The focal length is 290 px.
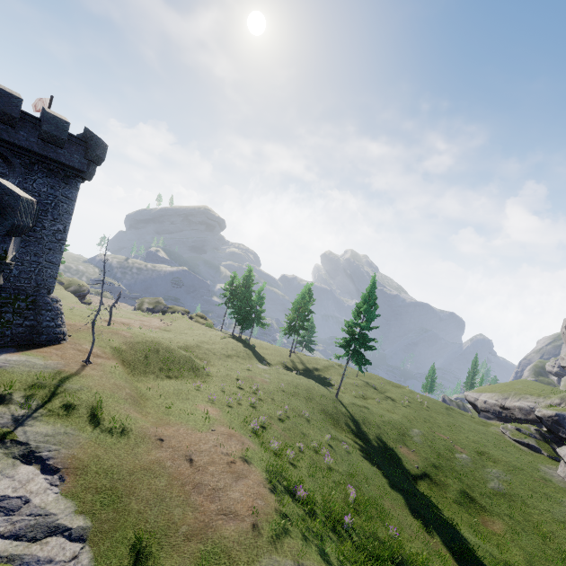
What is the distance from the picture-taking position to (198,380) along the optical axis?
85.8ft

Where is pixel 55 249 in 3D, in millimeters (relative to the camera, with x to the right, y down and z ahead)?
(-16934, -2465, 21318)

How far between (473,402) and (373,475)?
40.3 metres

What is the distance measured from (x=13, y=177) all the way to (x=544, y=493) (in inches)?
2010

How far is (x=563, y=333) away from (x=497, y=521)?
67.3 meters

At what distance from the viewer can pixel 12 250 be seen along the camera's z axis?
47.6ft

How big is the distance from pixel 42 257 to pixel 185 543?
20802 mm

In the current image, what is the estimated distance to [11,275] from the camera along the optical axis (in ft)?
64.5

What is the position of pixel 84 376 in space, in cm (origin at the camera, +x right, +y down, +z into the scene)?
(-1218, 578, 1756)

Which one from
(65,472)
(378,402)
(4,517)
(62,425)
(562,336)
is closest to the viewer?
(4,517)

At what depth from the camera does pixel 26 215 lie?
12982mm

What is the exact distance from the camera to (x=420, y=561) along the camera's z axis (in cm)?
1550

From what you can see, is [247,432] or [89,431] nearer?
[89,431]

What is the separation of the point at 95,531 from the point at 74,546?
649 millimetres

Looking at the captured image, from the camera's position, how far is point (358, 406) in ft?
114

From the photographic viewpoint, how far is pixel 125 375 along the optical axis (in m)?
20.4

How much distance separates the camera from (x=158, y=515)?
35.7 ft

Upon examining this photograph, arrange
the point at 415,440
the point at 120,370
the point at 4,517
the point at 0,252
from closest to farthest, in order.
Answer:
the point at 4,517 → the point at 0,252 → the point at 120,370 → the point at 415,440

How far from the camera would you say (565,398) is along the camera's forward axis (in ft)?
132

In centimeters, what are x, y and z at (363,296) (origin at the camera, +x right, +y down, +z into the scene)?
(948, 160, 3394)

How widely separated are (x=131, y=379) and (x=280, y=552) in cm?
1659

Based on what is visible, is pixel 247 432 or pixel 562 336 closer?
pixel 247 432

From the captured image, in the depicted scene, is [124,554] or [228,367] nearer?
[124,554]
